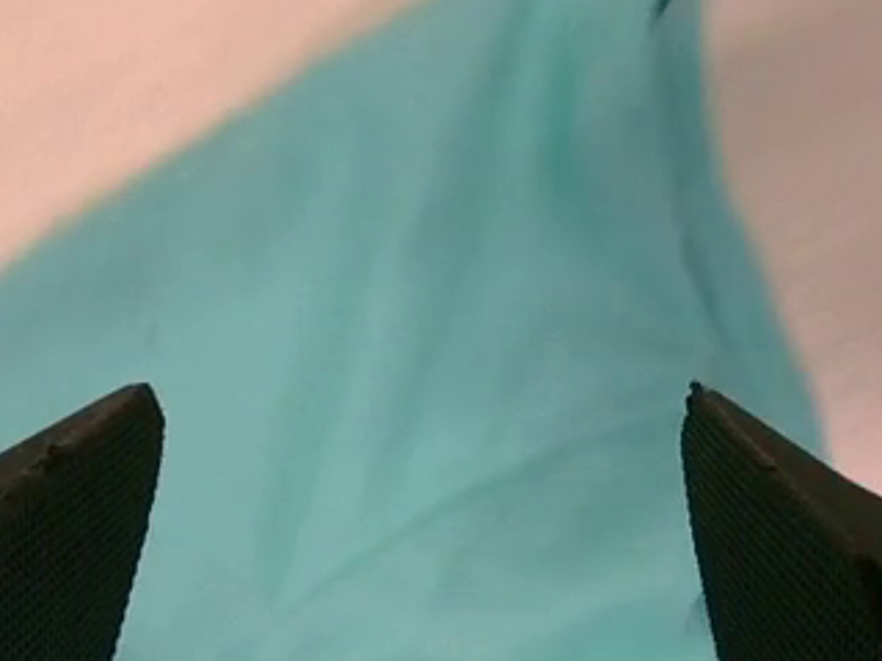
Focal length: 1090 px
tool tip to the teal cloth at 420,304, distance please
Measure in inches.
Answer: approximately 4.9 inches
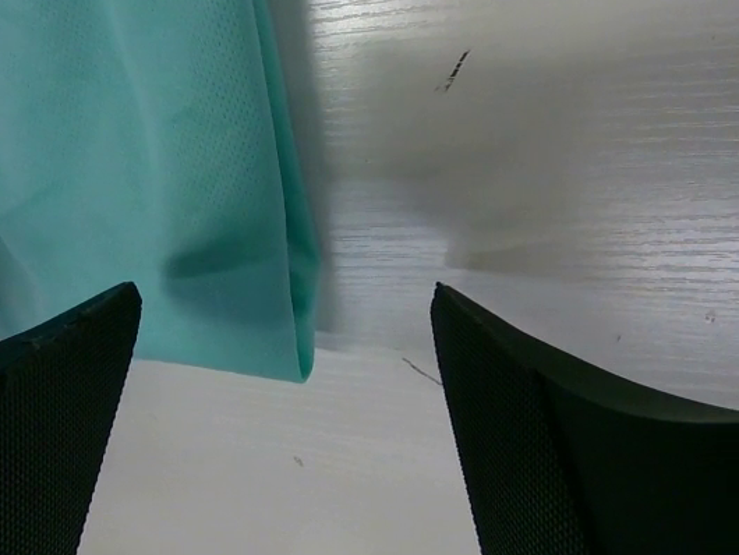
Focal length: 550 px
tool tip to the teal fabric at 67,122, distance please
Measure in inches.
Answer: approximately 3.3 inches
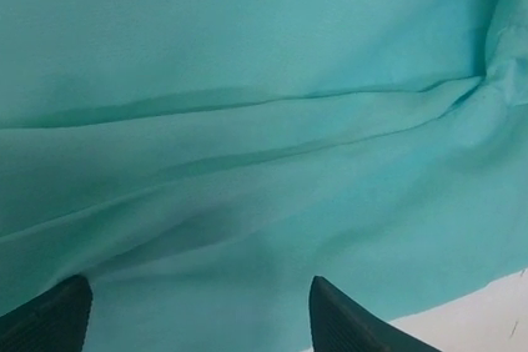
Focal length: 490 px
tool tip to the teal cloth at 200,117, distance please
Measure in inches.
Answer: approximately 2.1 inches
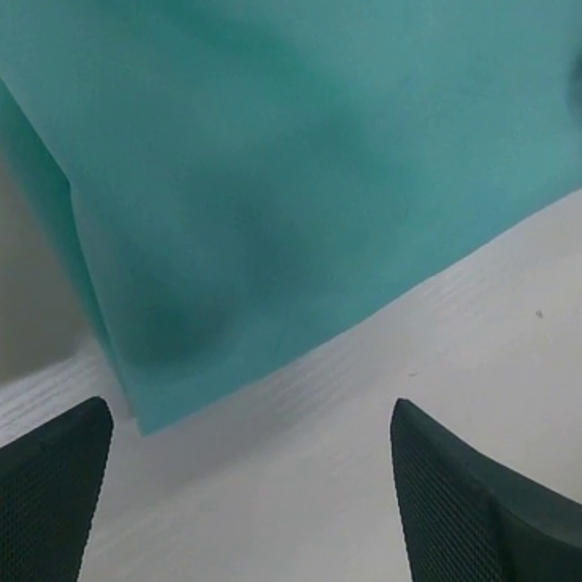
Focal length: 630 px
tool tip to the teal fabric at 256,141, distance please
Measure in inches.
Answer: approximately 2.7 inches
